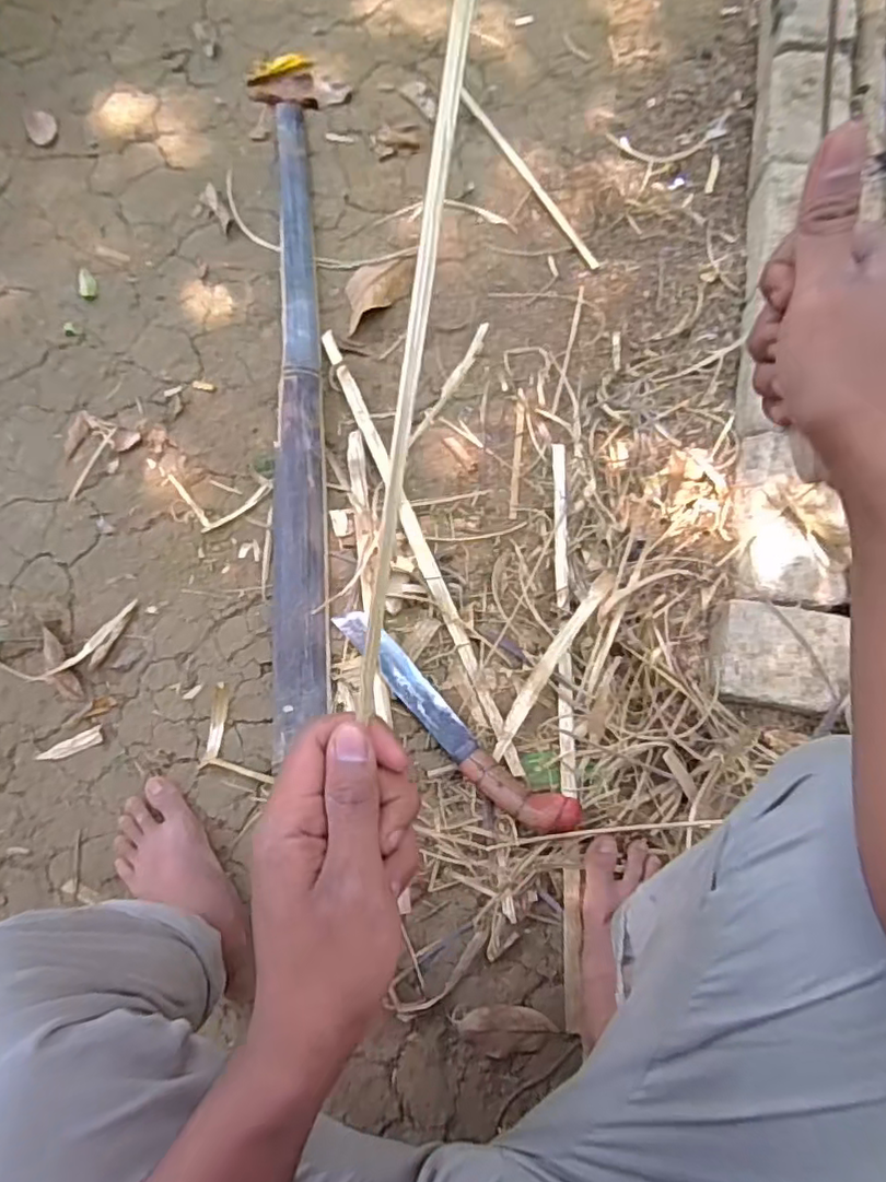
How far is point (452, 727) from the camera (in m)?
0.72
